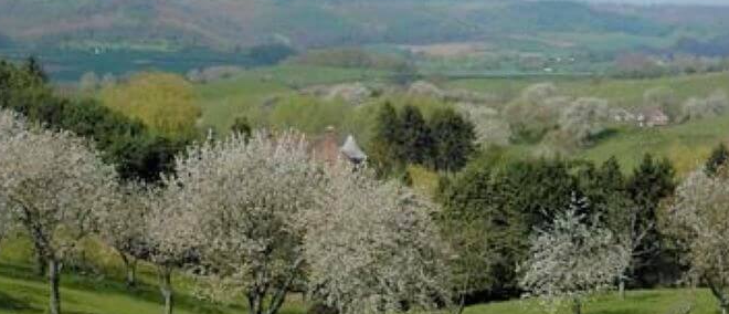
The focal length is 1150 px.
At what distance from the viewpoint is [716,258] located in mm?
57762

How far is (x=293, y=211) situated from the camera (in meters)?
43.9

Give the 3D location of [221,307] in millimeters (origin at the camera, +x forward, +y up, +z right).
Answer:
(70344, -9020, -8499)

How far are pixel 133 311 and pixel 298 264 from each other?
61.2 ft

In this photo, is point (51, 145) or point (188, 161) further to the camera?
point (51, 145)

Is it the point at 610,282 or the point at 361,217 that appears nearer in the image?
the point at 361,217

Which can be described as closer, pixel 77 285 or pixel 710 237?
pixel 710 237

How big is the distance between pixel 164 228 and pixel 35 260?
89.6ft

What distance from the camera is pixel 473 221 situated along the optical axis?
65.6 meters

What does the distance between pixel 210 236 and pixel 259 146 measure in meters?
4.40

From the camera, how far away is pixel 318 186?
45678 millimetres

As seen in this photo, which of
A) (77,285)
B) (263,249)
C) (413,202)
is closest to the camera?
(263,249)

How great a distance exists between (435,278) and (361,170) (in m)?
6.38

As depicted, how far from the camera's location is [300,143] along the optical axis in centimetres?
4949

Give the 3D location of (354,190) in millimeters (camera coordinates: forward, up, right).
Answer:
(47626, -1383, -412)

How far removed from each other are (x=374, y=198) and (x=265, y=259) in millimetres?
6075

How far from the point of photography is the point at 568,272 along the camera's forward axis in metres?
66.3

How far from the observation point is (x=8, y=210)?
150 feet

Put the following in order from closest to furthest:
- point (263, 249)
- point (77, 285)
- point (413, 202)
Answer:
1. point (263, 249)
2. point (413, 202)
3. point (77, 285)

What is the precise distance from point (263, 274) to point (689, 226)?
2952 centimetres

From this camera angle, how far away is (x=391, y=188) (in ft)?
164

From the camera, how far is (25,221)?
53222 millimetres

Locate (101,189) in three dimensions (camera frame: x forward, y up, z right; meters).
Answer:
(59.45, -1.62, -13.17)
